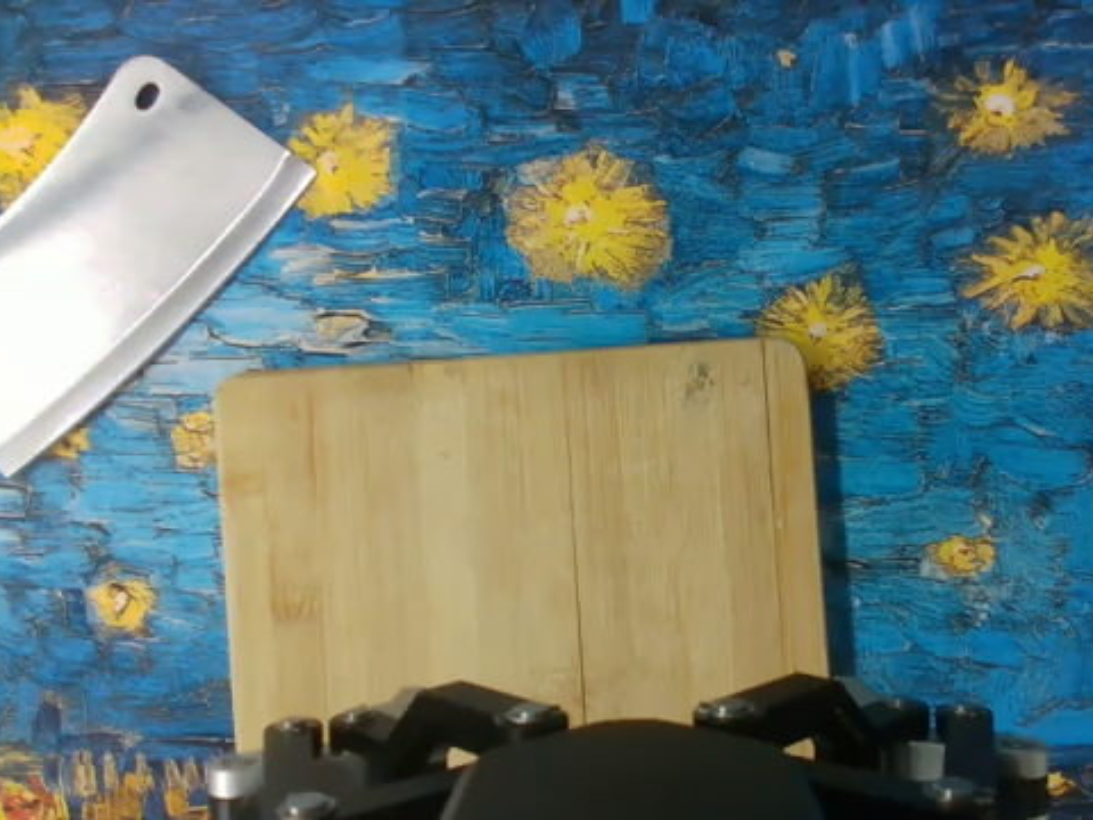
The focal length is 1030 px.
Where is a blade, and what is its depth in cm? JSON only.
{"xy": [60, 299], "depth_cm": 41.5}
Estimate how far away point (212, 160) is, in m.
0.417
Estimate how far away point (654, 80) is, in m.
0.423
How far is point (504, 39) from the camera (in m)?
0.422
